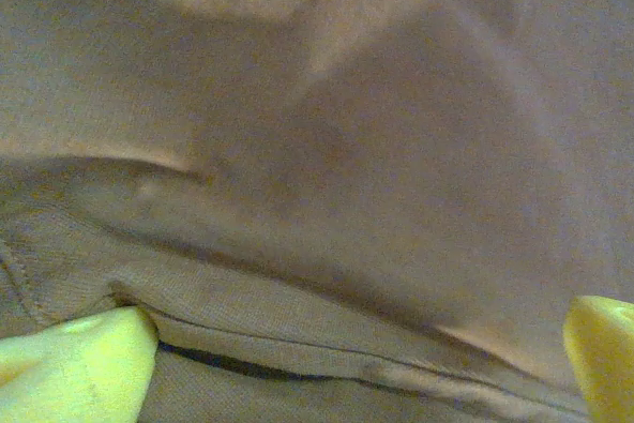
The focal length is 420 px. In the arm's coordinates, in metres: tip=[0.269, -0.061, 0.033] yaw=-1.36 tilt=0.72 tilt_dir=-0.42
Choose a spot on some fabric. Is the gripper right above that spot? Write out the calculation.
Fabric: pixel (408, 115)
Going straight down, the gripper lands at: (316, 306)
Gap right in the picture ~ 0.033 m
Gap up in the picture ~ 0.056 m
Picture right, in the arm's axes = (cos(yaw), sin(yaw)) = (cos(-1.36), sin(-1.36)) = (0.209, -0.978)
Picture up, in the arm's axes = (-sin(yaw), cos(yaw)) = (0.978, 0.209)
Move = gap right * picture right + gap up * picture up = 0.033 * (0.209, -0.978) + 0.056 * (0.978, 0.209) = (0.062, -0.021) m
Target = tip + move = (0.269, -0.061) + (0.062, -0.021) = (0.331, -0.082) m
Distance to move = sqrt(0.062**2 + (-0.021)**2) = 0.065 m
Lined up (within 0.02 m)? 0.065 >= 0.02, so no
